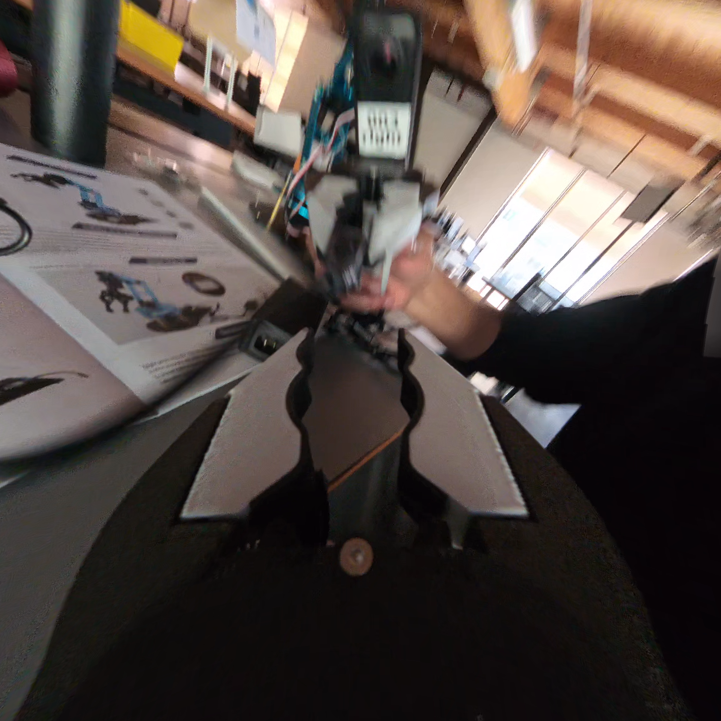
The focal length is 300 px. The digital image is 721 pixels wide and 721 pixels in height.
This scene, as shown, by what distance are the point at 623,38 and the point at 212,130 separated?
510.8 cm

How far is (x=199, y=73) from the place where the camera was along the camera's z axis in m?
4.442

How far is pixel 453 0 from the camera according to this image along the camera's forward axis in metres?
4.382

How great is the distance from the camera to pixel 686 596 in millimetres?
160

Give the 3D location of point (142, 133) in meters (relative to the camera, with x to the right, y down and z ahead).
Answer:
(-0.353, -0.368, 0.490)

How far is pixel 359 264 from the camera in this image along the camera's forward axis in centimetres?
13.7

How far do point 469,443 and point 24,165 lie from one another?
0.392 meters

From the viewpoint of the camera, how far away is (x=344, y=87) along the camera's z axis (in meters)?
0.419

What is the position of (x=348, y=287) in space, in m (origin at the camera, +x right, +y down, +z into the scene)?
(-0.005, -0.032, 0.134)

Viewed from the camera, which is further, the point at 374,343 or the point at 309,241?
the point at 309,241

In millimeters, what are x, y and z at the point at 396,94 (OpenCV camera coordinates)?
(26, -187, 213)

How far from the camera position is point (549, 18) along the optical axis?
385.0 centimetres

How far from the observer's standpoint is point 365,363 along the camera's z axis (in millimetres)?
314

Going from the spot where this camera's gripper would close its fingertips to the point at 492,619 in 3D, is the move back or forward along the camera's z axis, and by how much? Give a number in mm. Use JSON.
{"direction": "back", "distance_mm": 108}

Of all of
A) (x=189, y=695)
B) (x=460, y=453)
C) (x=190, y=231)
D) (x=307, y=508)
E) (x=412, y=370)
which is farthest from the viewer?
(x=190, y=231)

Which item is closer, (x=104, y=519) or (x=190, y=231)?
(x=104, y=519)

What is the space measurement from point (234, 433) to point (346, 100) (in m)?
0.530

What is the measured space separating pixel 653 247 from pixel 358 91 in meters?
6.934

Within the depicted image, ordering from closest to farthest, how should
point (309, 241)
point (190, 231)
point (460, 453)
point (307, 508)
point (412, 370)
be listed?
point (460, 453) → point (412, 370) → point (307, 508) → point (190, 231) → point (309, 241)

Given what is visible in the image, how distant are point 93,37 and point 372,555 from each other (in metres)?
0.447

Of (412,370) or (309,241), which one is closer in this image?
(412,370)

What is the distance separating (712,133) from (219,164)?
550.5 centimetres

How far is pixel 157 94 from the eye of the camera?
107.2cm

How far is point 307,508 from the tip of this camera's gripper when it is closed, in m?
0.098

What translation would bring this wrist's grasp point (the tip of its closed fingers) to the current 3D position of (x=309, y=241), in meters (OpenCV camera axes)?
(-0.070, -0.149, 0.265)

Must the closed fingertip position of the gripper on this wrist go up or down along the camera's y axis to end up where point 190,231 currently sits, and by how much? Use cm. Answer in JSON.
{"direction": "up", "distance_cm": 12.4}

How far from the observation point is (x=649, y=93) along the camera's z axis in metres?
3.499
